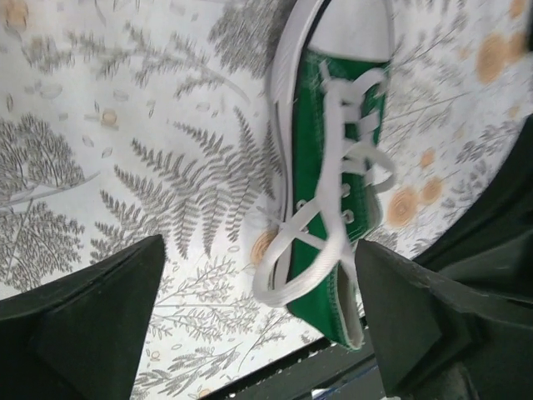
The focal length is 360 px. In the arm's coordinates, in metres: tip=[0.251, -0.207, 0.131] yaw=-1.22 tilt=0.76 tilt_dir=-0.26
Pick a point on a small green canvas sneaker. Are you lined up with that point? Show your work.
Small green canvas sneaker: at (334, 50)
Going straight down, the gripper lands at: (182, 191)
Offset right in the image ≈ 0.087 m
Offset up in the image ≈ 0.090 m
Image right, in the arm's axes = (cos(yaw), sin(yaw)) = (cos(-1.22), sin(-1.22)) = (0.344, -0.939)
Image up, in the arm's axes = (-sin(yaw), cos(yaw)) = (0.939, 0.344)
Move = offset right × image right + offset up × image up = 0.087 × (0.344, -0.939) + 0.090 × (0.939, 0.344) = (0.114, -0.051) m
Target = tip + move = (0.251, -0.207) + (0.114, -0.051) = (0.365, -0.258) m
Length of the move = √(0.114² + (-0.051)²) = 0.125 m
Lined up (within 0.02 m)? 0.125 ≥ 0.02, so no
